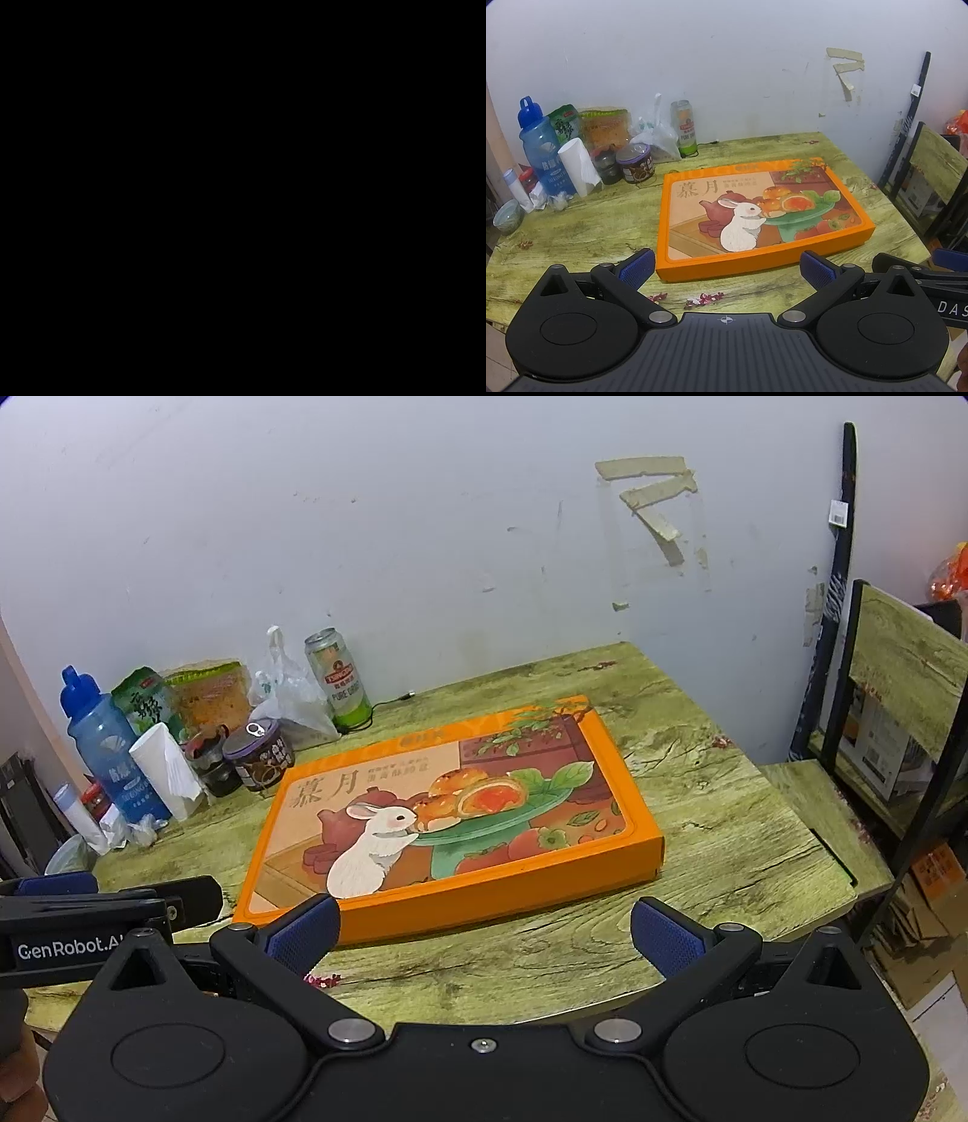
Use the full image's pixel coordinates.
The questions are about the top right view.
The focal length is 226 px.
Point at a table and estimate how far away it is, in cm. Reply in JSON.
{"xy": [576, 229], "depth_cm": 46.9}
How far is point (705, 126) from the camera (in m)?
0.69
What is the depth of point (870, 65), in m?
0.61
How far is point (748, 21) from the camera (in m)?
0.49
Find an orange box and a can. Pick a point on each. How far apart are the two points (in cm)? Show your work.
Orange box: at (757, 211), depth ≈ 40.8 cm
Can: at (685, 130), depth ≈ 62.4 cm
Offset across the image ≈ 28.2 cm
Depth offset = 62.4 - 40.8 = 21.6 cm
Total distance = sqrt(offset across the image^2 + depth offset^2) = sqrt(28.2^2 + 21.6^2) = 35.5 cm
